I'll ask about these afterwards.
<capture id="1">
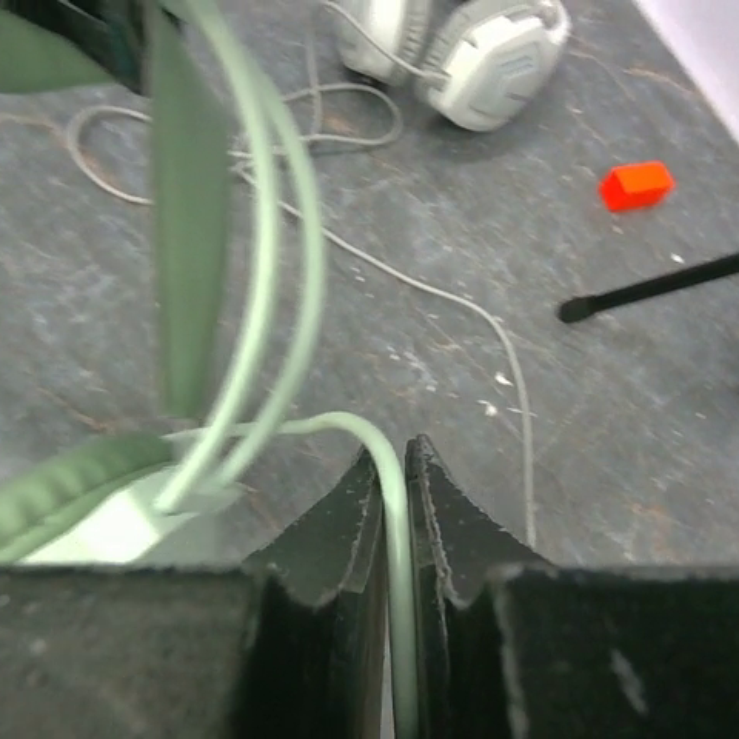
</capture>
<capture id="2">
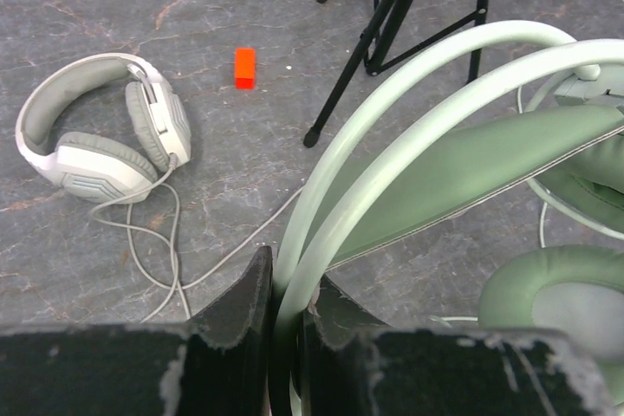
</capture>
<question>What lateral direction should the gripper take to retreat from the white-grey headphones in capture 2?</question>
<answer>right</answer>
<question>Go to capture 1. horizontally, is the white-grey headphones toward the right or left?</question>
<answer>right</answer>
